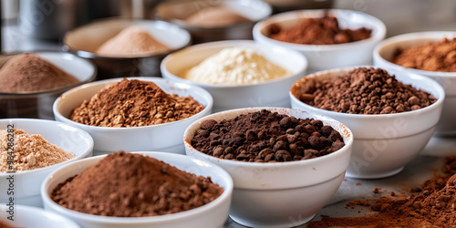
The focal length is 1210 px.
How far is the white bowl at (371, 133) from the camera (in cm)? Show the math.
Edge pixels: (289, 97), (444, 97)
Real size ≈ 11.1 cm
Apparent size = 444 − 289 = 155 px
Depth = focal length × real size / apparent size = 1210 × 11.1 / 155 = 86.7 cm
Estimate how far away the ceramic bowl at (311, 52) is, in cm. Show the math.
Edge pixels: (253, 38), (386, 32)
Real size ≈ 11.2 cm
Apparent size = √((386 − 253)² + (38 − 32)²) = 133 px
Depth = focal length × real size / apparent size = 1210 × 11.2 / 133 = 101.9 cm
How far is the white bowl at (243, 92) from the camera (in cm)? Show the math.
Edge pixels: (162, 76), (308, 65)
Real size ≈ 11.5 cm
Apparent size = √((308 − 162)² + (76 − 65)²) = 146 px
Depth = focal length × real size / apparent size = 1210 × 11.5 / 146 = 95.3 cm
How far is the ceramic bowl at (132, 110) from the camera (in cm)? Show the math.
Edge pixels: (52, 109), (211, 111)
Real size ≈ 11.1 cm
Apparent size = √((211 − 52)² + (111 − 109)²) = 159 px
Depth = focal length × real size / apparent size = 1210 × 11.1 / 159 = 84.5 cm
